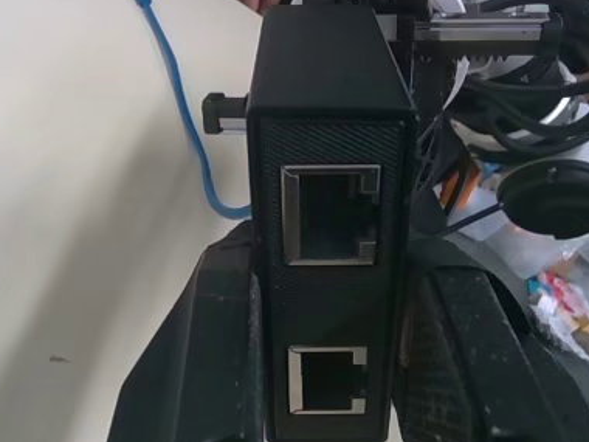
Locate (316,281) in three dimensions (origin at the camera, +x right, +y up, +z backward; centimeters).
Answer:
(0.3, -0.8, -8.3)

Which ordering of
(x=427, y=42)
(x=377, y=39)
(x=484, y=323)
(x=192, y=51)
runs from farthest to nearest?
1. (x=192, y=51)
2. (x=427, y=42)
3. (x=377, y=39)
4. (x=484, y=323)

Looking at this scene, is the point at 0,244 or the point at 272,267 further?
the point at 0,244

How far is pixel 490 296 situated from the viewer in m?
0.073

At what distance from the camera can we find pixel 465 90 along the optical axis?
292 mm

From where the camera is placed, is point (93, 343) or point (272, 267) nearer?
point (272, 267)

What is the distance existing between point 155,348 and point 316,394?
0.103 feet

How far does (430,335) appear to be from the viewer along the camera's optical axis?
0.073m

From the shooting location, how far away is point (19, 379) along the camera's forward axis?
198 millimetres

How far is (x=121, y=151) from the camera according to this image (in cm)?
31.7

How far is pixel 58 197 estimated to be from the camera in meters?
0.266

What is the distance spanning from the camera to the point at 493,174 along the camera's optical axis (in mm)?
357

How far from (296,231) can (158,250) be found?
210 mm

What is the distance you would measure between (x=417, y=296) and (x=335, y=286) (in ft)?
0.036

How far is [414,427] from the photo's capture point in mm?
79

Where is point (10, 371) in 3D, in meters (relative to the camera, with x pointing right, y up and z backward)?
(-0.093, -0.049, -0.198)

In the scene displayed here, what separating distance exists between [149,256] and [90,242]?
2.7 cm

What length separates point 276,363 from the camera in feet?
0.290

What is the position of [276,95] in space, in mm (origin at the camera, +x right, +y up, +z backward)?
(-2, 16, -78)

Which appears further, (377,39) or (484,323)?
(377,39)

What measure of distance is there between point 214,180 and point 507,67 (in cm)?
16.7

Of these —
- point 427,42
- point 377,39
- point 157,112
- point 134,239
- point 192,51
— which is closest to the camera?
point 377,39
